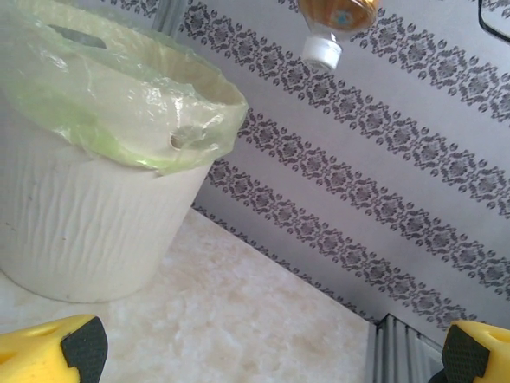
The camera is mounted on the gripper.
If the bin seen at (118, 120) gets towed away from the middle of the image, which side goes last, right or left?
Answer:
Right
If the camera image were mistakenly flipped horizontally, would the bottle seen at (333, 21) appear to the left or right of the gripper?
Answer:
Left
